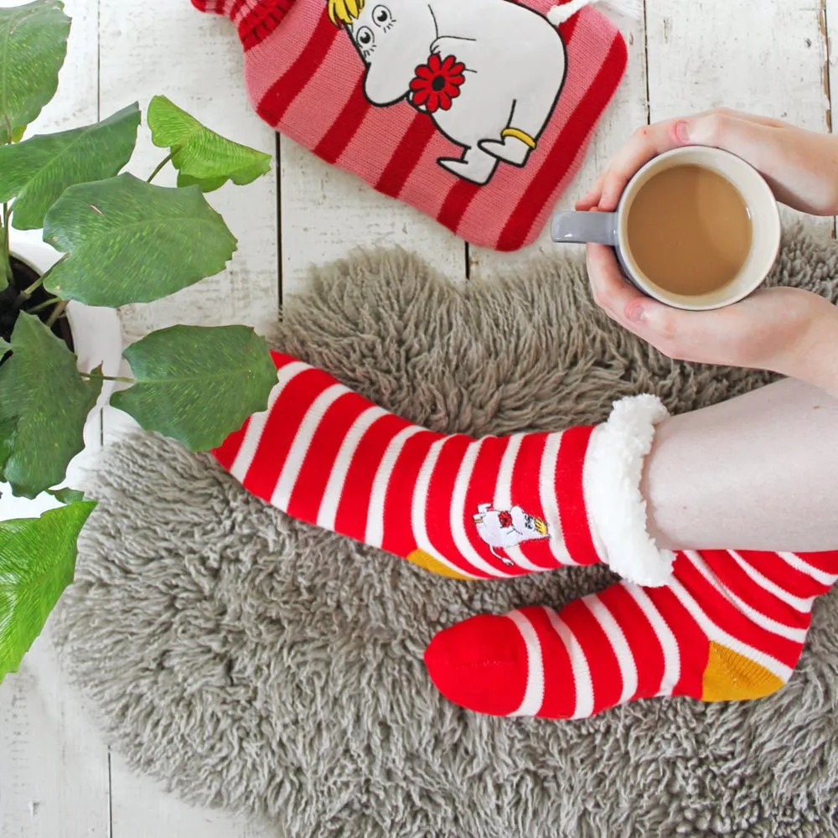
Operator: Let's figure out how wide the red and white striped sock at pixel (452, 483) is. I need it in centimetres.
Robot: about 9.0 centimetres
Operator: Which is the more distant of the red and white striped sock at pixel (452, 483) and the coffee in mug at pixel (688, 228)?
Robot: the red and white striped sock
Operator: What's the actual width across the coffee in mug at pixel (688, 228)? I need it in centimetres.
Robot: about 8.7 centimetres
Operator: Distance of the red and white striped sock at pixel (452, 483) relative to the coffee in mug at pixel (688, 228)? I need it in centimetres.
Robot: about 24.5 centimetres
